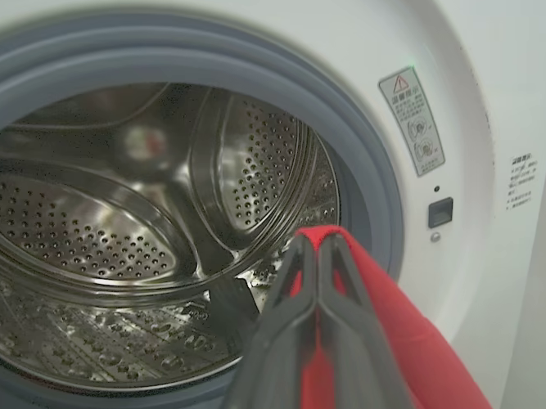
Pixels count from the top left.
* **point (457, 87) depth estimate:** 25.8 centimetres
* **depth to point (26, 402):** 32.2 centimetres
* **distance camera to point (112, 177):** 60.4 centimetres
